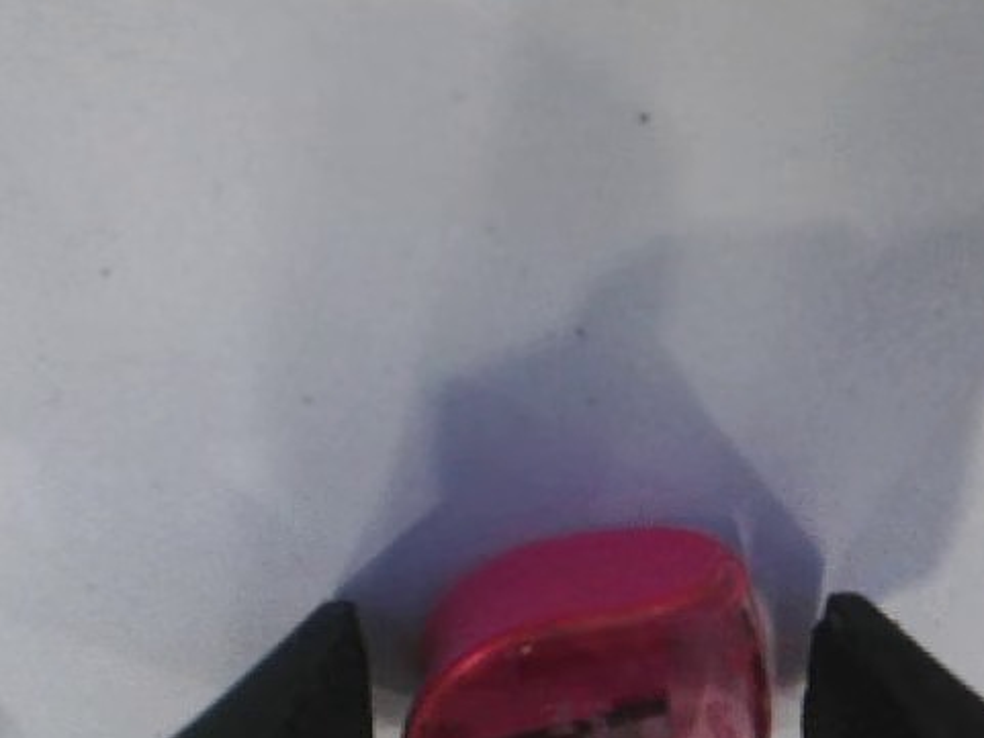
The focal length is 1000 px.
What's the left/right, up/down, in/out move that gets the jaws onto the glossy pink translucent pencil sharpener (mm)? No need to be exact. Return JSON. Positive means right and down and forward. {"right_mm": 1, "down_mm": 1, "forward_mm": -15}
